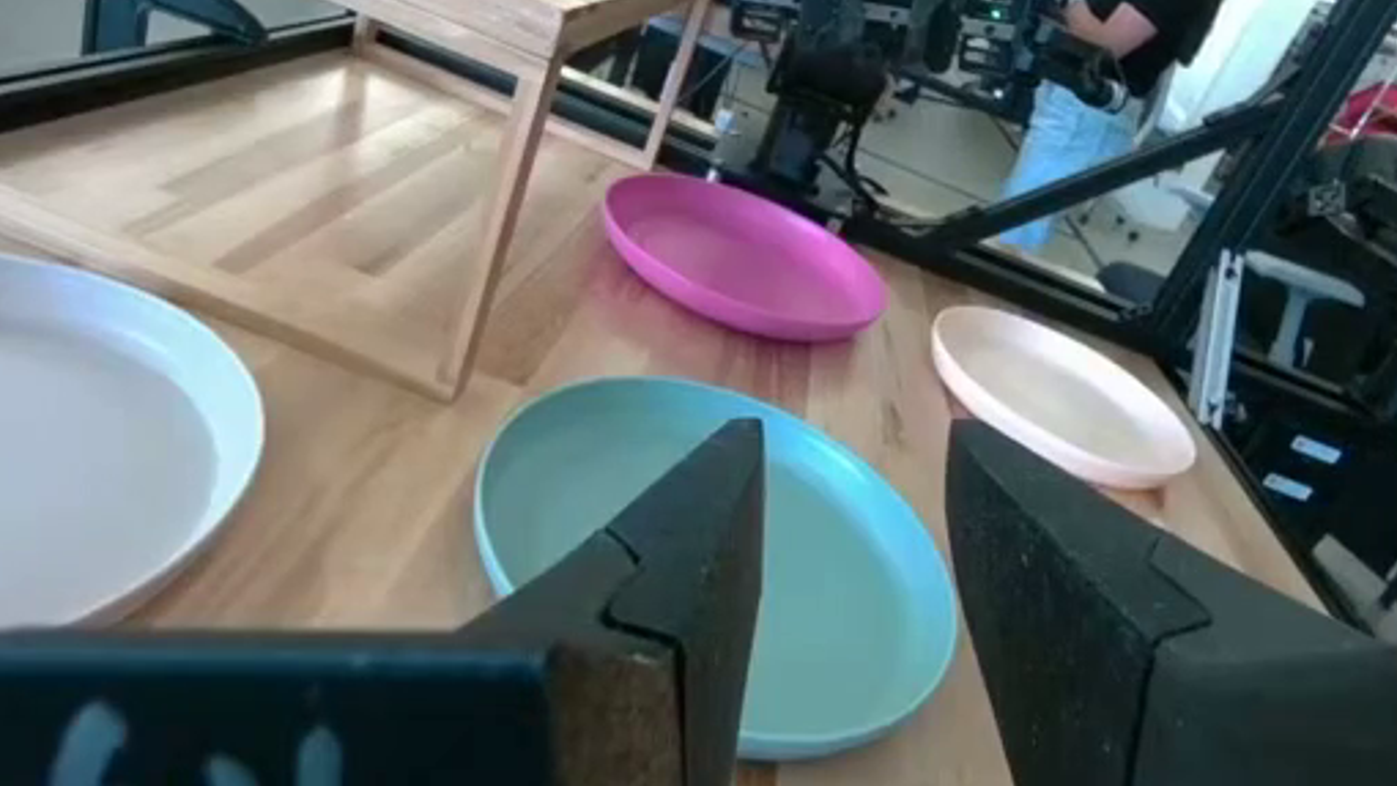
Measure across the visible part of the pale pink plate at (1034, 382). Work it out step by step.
Real size: about 18.4 cm
Edge pixels: (935, 323), (1181, 471)
Size in pixels = sqrt((1181 - 935)^2 + (471 - 323)^2) = 287 px
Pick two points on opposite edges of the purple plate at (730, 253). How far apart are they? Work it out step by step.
Real size: about 19.0 cm
Edge pixels: (607, 203), (874, 318)
Size in pixels = sqrt((874 - 607)^2 + (318 - 203)^2) = 291 px
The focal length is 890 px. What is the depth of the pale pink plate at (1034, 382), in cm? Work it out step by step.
Distance = focal length * real size / size in pixels = 890 * 18.4 / 287 = 57.1 cm
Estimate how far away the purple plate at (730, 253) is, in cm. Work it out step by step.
Distance = focal length * real size / size in pixels = 890 * 19.0 / 291 = 58.1 cm
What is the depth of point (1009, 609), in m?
0.085
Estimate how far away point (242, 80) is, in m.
0.572
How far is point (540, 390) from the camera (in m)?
0.401
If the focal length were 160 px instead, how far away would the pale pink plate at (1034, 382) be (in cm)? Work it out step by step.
Distance = focal length * real size / size in pixels = 160 * 18.4 / 287 = 10.3 cm
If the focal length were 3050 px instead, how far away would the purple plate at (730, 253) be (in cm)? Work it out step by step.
Distance = focal length * real size / size in pixels = 3050 * 19.0 / 291 = 199.1 cm
